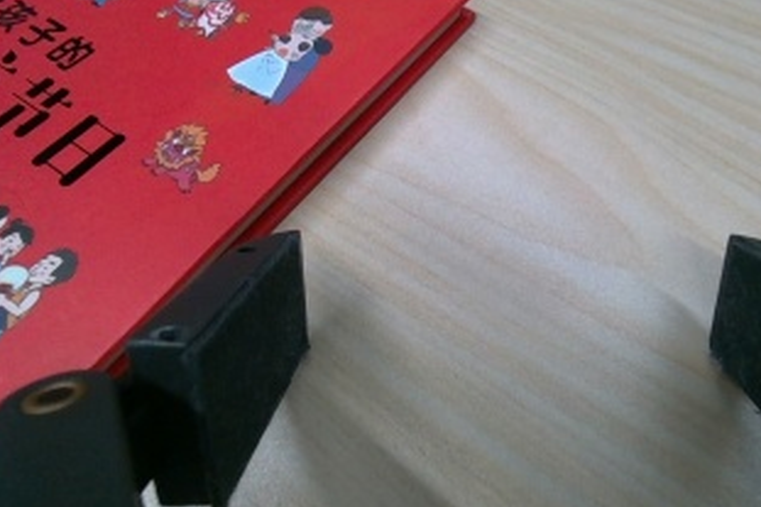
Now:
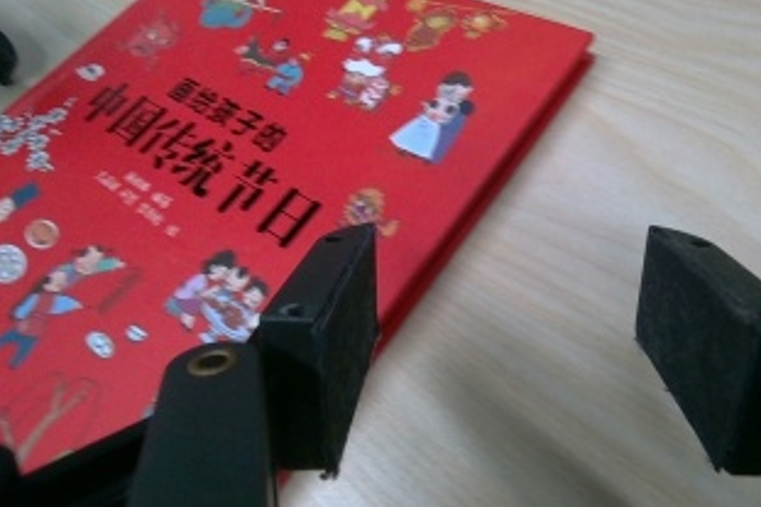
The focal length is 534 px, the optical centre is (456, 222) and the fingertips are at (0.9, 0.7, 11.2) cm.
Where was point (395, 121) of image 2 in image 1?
[235, 52]
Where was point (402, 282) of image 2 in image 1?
[216, 239]
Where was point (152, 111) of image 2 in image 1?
out of view
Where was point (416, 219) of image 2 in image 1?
[243, 165]
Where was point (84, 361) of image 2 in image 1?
out of view
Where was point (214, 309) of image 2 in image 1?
out of view
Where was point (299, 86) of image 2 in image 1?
out of view
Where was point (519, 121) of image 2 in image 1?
[382, 69]
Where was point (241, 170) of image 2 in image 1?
[23, 87]
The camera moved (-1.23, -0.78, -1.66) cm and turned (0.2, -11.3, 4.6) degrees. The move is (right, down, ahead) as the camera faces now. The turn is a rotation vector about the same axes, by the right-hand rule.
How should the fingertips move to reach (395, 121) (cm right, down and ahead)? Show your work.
Same point in image 1: (235, 52)
Lens distortion: small
Corrected for the turn = (235, 52) rotated by (-0.2, 11.3, -4.6) degrees = (339, 77)
Shift in x = 339 - 395 = -56 px
Pixels from centre = 339 - 456 = -117 px
Depth = (focal length * move right - pixels from centre * move ahead) / shift = (534 * (-1.23) - (-117) * (-1.66)) / (-56) = (-656.82 - 194.22) / (-56) = -851.04 / (-56) = 15.2 cm
Right of the camera = (x - centre x) * depth / focal length = (395 - 456) * 15.2 / 534 = -1.7 cm
Down from the camera = (y - centre y) * depth / focal length = (121 - 222) * 15.2 / 534 = -2.9 cm
From the fingertips = (right, down, depth) - fingertips = (-1.7, -2.9, 15.2) - (0.9, 0.7, 11.2) = (-2.6, -3.6, 4.0) cm
Is that point where the fingertips would close? no
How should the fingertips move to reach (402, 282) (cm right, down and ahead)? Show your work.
Same point in image 1: (216, 239)
Lens distortion: small
Corrected for the turn = (216, 239) rotated by (-0.2, 11.3, -4.6) degrees = (336, 254)
Shift in x = 336 - 402 = -66 px
Pixels from centre = 336 - 456 = -120 px
Depth = (focal length * move right - pixels from centre * move ahead) / shift = (534 * (-1.23) - (-120) * (-1.66)) / (-66) = (-656.82 - 199.2) / (-66) = -856.02 / (-66) = 13.0 cm
Right of the camera = (x - centre x) * depth / focal length = (402 - 456) * 13.0 / 534 = -1.3 cm
Down from the camera = (y - centre y) * depth / focal length = (282 - 222) * 13.0 / 534 = 1.5 cm
From the fingertips = (right, down, depth) - fingertips = (-1.3, 1.5, 13.0) - (0.9, 0.7, 11.2) = (-2.2, 0.8, 1.8) cm
Is that point where the fingertips would close? maybe
